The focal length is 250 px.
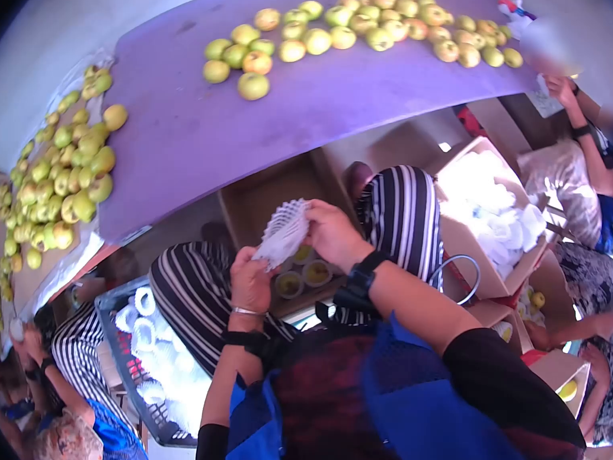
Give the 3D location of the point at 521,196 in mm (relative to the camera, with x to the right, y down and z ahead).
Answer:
(656, -110, 537)

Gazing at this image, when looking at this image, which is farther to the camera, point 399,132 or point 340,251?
point 399,132

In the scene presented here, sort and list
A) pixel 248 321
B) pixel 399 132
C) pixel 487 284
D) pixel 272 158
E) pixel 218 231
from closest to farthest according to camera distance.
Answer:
1. pixel 248 321
2. pixel 272 158
3. pixel 487 284
4. pixel 218 231
5. pixel 399 132

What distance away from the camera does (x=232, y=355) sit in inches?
12.36

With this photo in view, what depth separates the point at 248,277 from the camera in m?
0.353

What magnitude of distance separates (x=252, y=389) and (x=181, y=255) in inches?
9.87

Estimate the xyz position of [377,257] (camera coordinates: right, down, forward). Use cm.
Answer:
(10.1, 3.8, 33.8)

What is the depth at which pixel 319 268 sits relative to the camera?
0.725 meters

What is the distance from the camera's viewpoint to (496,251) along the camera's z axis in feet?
1.859

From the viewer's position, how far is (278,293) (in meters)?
0.709

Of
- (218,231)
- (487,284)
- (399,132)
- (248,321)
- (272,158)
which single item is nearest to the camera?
(248,321)

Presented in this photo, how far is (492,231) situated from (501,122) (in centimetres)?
43.6

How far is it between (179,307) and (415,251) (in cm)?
37.7

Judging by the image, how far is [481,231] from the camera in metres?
0.603

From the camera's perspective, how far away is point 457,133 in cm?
84.9

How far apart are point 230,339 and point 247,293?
8.6cm

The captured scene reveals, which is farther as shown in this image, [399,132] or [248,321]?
[399,132]

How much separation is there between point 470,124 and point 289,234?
3.063 feet

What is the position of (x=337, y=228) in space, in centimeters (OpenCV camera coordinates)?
(4.4, -0.2, 35.1)

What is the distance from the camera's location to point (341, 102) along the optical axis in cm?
40.0

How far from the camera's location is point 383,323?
10.08 inches

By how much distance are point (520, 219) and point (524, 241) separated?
68 millimetres
